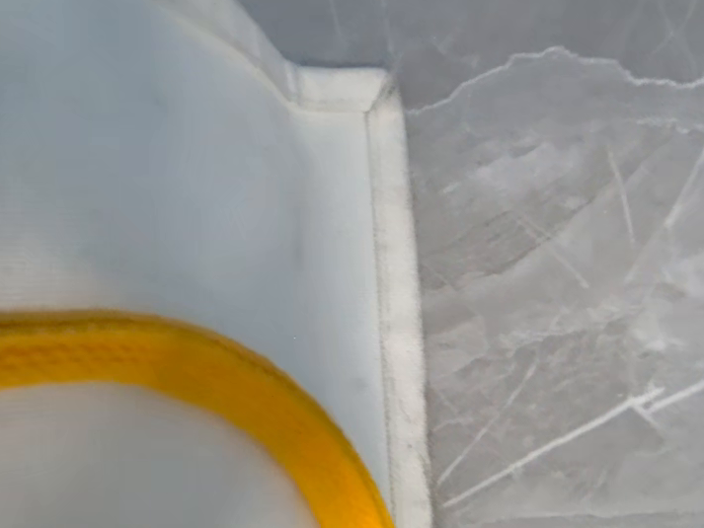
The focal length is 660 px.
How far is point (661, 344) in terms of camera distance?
21.8cm

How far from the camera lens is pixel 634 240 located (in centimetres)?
22.2

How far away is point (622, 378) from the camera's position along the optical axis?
219 millimetres

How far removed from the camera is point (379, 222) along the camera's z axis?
23.8 cm

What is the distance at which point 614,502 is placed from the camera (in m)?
0.216

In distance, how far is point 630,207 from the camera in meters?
0.223

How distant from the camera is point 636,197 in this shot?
8.78 inches

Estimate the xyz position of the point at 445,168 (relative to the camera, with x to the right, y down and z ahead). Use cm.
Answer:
(2.9, -3.0, 23.6)

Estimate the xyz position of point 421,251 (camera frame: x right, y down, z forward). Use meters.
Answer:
(0.021, -0.004, 0.235)

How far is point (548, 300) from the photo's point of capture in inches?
8.88

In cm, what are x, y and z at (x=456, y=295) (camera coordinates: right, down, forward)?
(3.2, 1.0, 23.1)

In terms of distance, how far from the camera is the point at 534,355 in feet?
0.737

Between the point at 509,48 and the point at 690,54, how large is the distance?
0.051m
